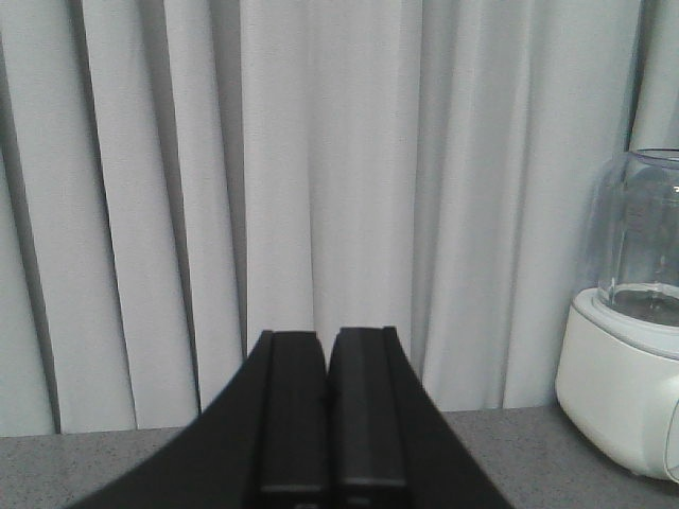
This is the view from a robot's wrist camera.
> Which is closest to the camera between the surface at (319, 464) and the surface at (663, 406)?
the surface at (319, 464)
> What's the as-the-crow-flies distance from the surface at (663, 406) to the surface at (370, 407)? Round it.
24 inches
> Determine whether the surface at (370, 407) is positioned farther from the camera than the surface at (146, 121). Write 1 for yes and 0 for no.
0
